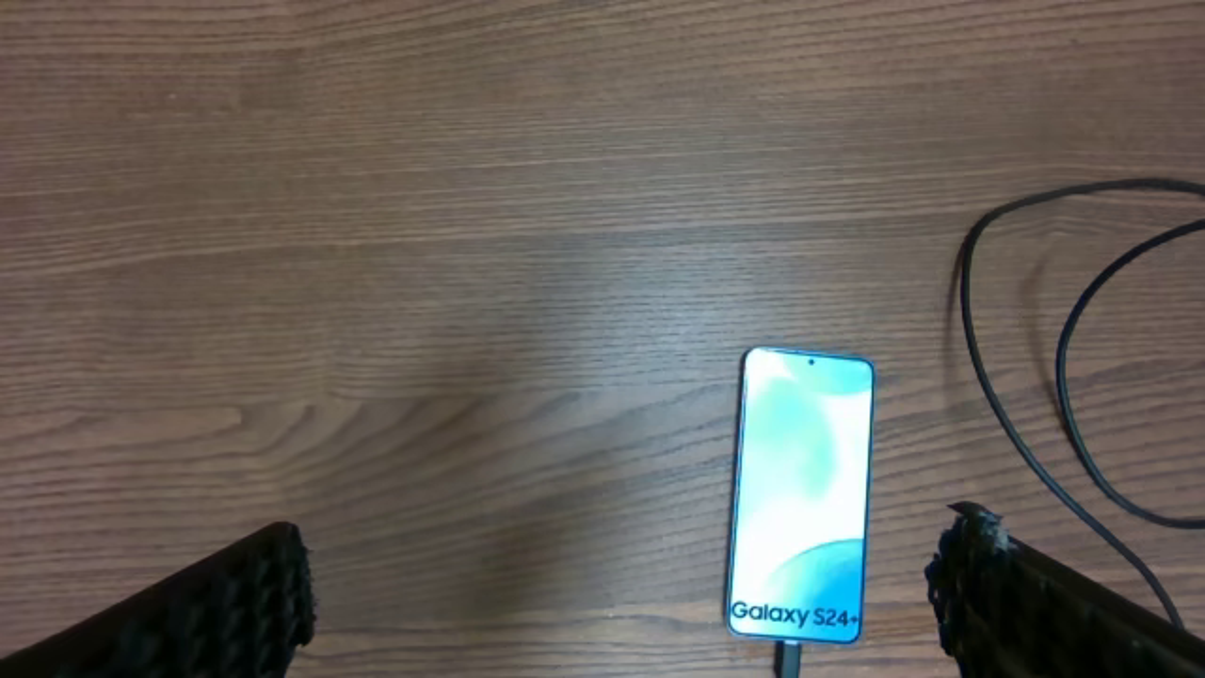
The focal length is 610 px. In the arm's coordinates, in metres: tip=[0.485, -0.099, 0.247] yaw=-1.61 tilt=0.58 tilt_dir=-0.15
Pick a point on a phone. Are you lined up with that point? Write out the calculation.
Phone: at (801, 496)
Going straight down, the gripper lands at: (569, 456)
Offset right in the picture ≈ 0.129 m
Offset up in the picture ≈ -0.021 m
Picture right, in the arm's axes = (cos(yaw), sin(yaw)) = (cos(-1.61), sin(-1.61)) = (-0.039, -0.999)
Picture up, in the arm's axes = (-sin(yaw), cos(yaw)) = (0.999, -0.039)
Move = offset right * picture right + offset up * picture up = 0.129 * (-0.039, -0.999) + (-0.021) * (0.999, -0.039) = (-0.026, -0.128) m
New position = tip + move = (0.485, -0.099) + (-0.026, -0.128) = (0.459, -0.227) m
Length of the move = sqrt((-0.026)^2 + (-0.128)^2) = 0.131 m
Lined up (within 0.02 m)? 0.131 >= 0.02, so no
